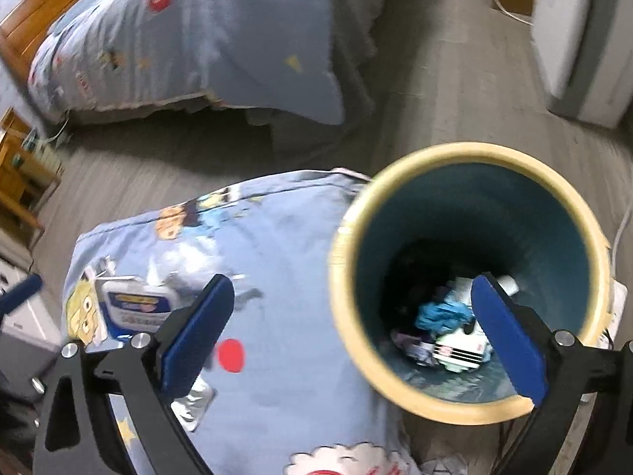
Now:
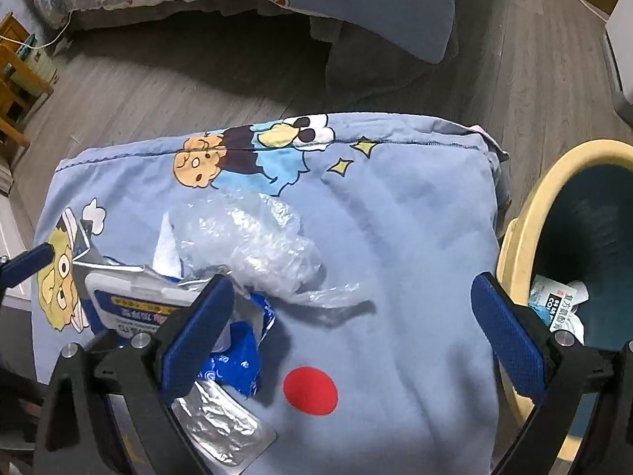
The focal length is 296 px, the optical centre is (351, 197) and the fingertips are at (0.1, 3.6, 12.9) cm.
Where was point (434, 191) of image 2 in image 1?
[294, 219]
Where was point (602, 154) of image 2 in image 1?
[438, 156]
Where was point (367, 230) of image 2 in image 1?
[258, 248]
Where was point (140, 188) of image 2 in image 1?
[137, 245]
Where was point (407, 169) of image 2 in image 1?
[279, 208]
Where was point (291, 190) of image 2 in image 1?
[218, 232]
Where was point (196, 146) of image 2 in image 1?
[168, 214]
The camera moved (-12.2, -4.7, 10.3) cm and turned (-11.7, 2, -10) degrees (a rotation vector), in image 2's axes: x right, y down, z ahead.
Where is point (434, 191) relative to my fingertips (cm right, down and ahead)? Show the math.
Match in image 1: (294, 219)
Lens distortion: small
Without the rotation = (294, 219) rotated by (11.7, -2, 10) degrees = (285, 147)
Shift in x = 285 - 434 = -149 px
Pixels from centre = 285 - 351 = -66 px
Depth = (focal length * move right - pixels from centre * move ahead) / shift = (296 * (-12.2) - (-66) * 10.3) / (-149) = (-3611.2 - (-679.8)) / (-149) = -2931.4 / (-149) = 19.7 cm
Right of the camera = (x - centre x) * depth / focal length = (434 - 351) * 19.7 / 296 = 5.5 cm
Down from the camera = (y - centre y) * depth / focal length = (191 - 197) * 19.7 / 296 = -0.4 cm
From the fingertips = (right, down, depth) - fingertips = (5.5, -0.4, 19.7) - (0.1, 3.6, 12.9) = (5.4, -4.0, 6.8) cm
Between the fingers? no
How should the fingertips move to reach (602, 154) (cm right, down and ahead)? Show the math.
Match in image 1: (438, 156)
Lens distortion: too large to triangulate
Depth ≈ 17.2 cm
Right of the camera ≈ 20.2 cm
Down from the camera ≈ -3.5 cm
From the fingertips = (right, down, depth) - fingertips = (20.2, -3.5, 17.2) - (0.1, 3.6, 12.9) = (20.1, -7.1, 4.3) cm
Between the fingers? no
